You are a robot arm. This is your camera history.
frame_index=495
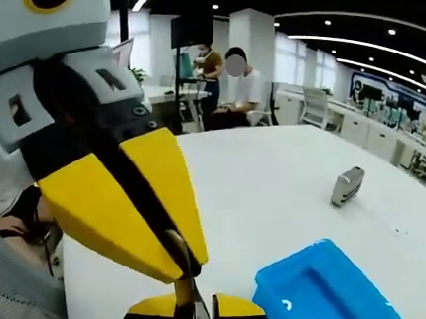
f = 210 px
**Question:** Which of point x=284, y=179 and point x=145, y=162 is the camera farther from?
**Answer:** Point x=284, y=179.

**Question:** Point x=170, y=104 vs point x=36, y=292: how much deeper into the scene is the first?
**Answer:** About 2146 mm.

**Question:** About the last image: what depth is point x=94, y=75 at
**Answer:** About 83 mm.

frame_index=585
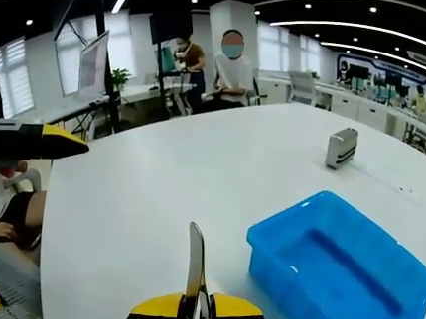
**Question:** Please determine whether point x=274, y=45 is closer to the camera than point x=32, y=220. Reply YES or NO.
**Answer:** NO.

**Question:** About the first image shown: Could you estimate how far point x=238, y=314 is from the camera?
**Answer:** About 72 mm.

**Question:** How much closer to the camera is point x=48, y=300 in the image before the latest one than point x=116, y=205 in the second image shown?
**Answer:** 130 mm.

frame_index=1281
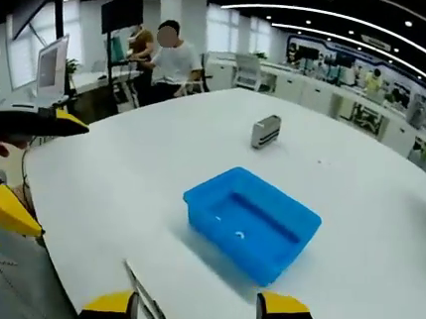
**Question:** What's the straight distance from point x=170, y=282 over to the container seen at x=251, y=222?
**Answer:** About 156 mm.

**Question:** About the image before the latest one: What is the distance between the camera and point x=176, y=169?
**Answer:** About 371 mm.

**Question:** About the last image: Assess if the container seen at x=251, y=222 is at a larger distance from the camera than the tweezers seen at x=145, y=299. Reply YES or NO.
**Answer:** YES.

